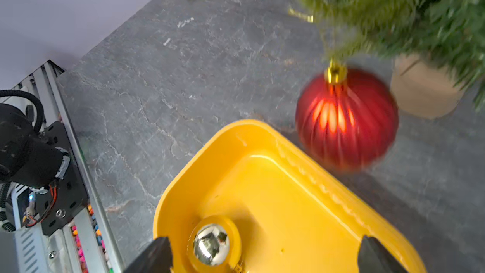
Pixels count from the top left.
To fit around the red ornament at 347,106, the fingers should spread 7.1 cm.
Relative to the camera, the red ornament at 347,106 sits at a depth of 17.7 cm.
